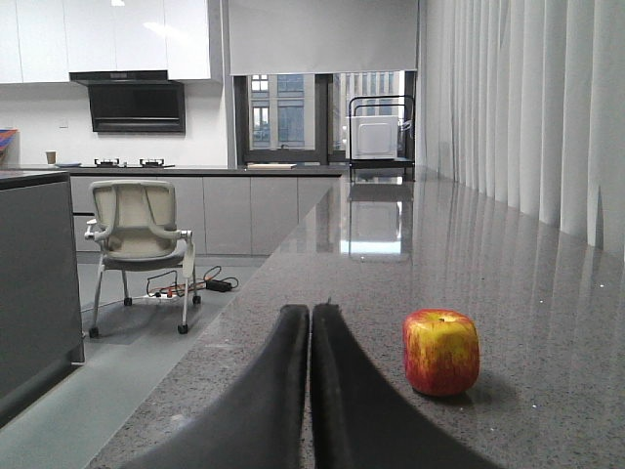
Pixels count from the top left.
**Question:** Does the right half of the photo contain more or less of the apple than the left half?
**Answer:** more

**Question:** Suppose the picture is rotated 270 degrees counterclockwise. Is the apple then in the bottom or top half?
**Answer:** bottom

